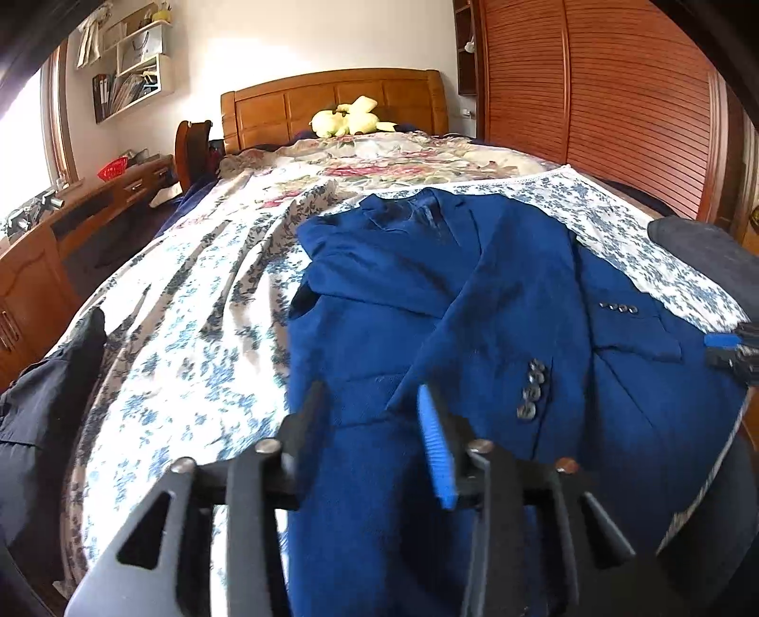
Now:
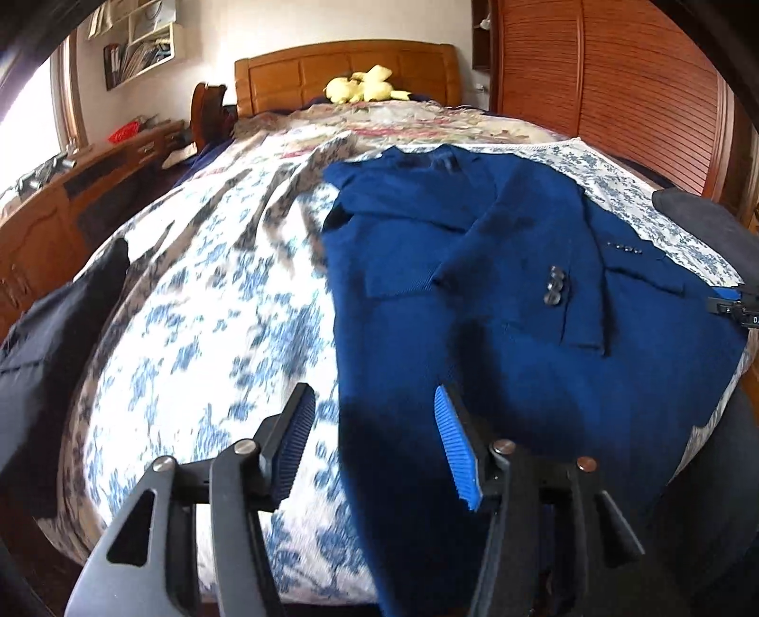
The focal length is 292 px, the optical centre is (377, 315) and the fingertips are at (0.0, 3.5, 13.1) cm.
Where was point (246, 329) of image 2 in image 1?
[211, 441]
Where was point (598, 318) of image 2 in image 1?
[577, 431]
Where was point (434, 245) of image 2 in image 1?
[403, 340]
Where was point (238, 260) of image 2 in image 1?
[204, 350]
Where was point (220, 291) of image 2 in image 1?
[189, 384]
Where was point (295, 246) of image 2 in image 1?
[260, 334]
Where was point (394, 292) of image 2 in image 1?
[353, 414]
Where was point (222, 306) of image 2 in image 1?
[190, 407]
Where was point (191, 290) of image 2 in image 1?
[163, 378]
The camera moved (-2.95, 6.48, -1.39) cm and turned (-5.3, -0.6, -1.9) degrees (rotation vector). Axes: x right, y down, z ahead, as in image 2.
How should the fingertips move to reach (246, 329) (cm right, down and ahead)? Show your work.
In image 1: (211, 441)
Lens distortion: too large to triangulate
Estimated depth ≈ 20.8 cm
Right of the camera ≈ -10.0 cm
Down from the camera ≈ 1.1 cm
From the fingertips = (right, down, depth) - fingertips = (-10.0, 1.1, 20.8) - (0.0, 3.5, 13.1) = (-10.0, -2.4, 7.7) cm
Between the fingers? no
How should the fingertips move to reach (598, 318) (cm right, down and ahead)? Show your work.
In image 1: (577, 431)
Lens distortion: too large to triangulate
Estimated depth ≈ 17.1 cm
Right of the camera ≈ 16.4 cm
Down from the camera ≈ 0.2 cm
From the fingertips = (right, down, depth) - fingertips = (16.4, 0.2, 17.1) - (0.0, 3.5, 13.1) = (16.4, -3.3, 4.0) cm
Between the fingers? no
